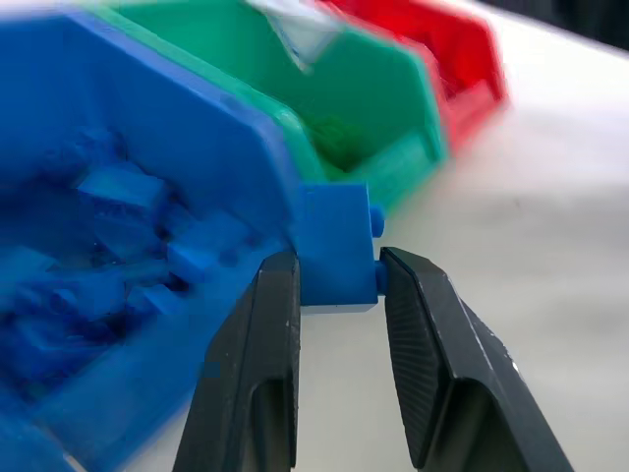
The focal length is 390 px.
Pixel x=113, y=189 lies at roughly 18.7cm from the camera.
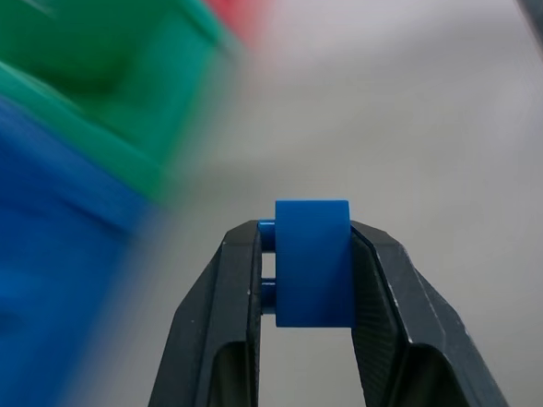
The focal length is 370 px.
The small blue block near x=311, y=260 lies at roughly 8.5cm from the camera.
